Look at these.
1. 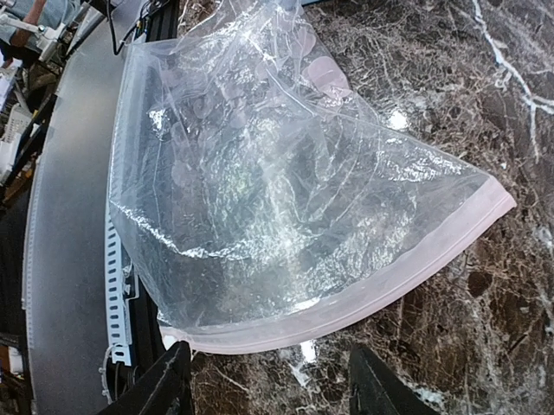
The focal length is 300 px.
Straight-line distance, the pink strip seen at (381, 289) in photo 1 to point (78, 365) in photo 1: 424 millimetres.
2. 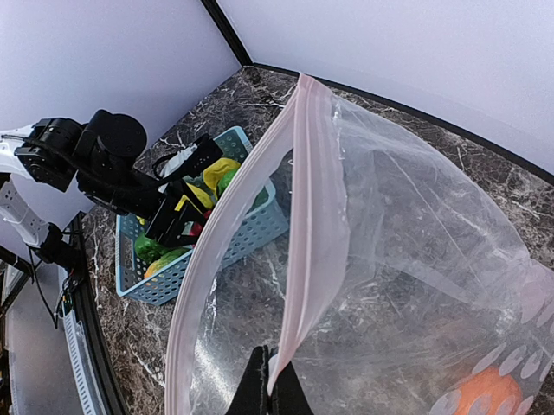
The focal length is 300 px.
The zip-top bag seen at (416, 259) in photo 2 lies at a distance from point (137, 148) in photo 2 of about 350 millimetres.
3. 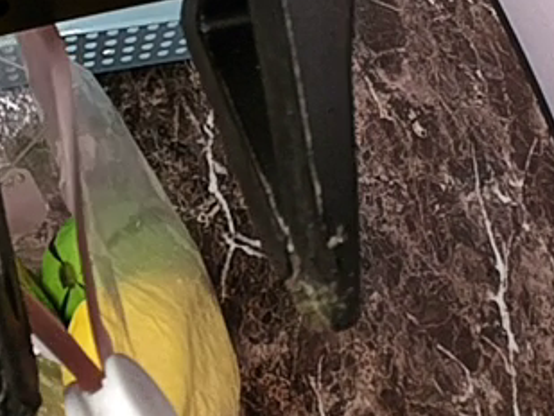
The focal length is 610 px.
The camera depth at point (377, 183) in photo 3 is 521 millimetres.
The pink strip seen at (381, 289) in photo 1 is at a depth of 110 millimetres.
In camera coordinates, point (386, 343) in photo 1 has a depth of 166 millimetres.
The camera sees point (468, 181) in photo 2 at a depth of 346 millimetres.
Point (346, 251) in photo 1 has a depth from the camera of 192 millimetres.
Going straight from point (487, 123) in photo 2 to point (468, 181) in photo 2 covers 119 millimetres.
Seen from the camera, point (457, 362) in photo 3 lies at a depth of 501 millimetres.
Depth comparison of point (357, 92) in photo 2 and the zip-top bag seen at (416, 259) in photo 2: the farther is point (357, 92) in photo 2.
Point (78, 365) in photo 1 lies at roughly 319 millimetres from the camera.
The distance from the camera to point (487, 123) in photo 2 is 366 millimetres.
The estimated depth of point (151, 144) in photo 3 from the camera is 465 millimetres.
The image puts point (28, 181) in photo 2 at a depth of 682 millimetres.
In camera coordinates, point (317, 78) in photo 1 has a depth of 235 millimetres.
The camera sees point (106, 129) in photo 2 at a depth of 270 millimetres.
